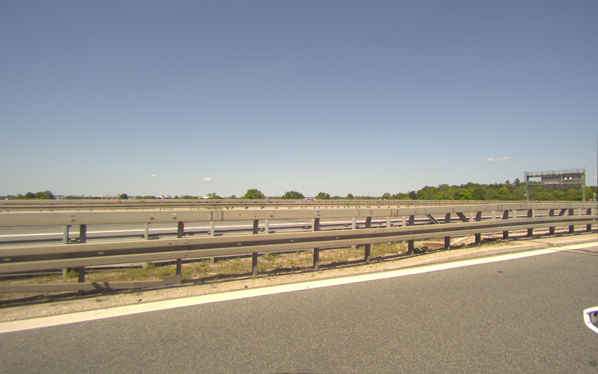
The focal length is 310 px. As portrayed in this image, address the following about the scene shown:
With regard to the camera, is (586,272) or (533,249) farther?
(533,249)

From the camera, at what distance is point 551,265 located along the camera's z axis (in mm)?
6218

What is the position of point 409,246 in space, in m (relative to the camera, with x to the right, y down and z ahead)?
(2.63, 1.35, 7.46)

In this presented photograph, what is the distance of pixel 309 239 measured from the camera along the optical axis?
5.81m

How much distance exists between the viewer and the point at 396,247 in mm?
8384

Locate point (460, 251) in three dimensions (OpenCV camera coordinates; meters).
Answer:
(3.68, 1.38, 7.10)

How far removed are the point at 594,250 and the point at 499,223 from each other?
207cm

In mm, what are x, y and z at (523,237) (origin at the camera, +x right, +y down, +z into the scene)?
(6697, 1390, 9247)

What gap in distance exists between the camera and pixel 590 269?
5.92m

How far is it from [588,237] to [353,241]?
909cm

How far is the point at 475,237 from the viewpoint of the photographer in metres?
8.67

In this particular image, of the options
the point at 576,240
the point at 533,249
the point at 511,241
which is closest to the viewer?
the point at 533,249

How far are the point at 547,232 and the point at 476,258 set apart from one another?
225 inches

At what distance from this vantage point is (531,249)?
7.83 m

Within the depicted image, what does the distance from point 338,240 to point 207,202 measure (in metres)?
18.1

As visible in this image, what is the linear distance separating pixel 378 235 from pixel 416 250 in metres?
1.83

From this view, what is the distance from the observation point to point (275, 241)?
552 cm

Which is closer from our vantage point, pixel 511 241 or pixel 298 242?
pixel 298 242

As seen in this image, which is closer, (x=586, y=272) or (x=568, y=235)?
(x=586, y=272)

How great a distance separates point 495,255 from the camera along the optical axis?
23.4 ft

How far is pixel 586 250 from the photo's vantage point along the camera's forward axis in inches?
307

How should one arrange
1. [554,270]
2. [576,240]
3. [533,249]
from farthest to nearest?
[576,240] > [533,249] > [554,270]

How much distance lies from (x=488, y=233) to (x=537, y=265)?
3454mm
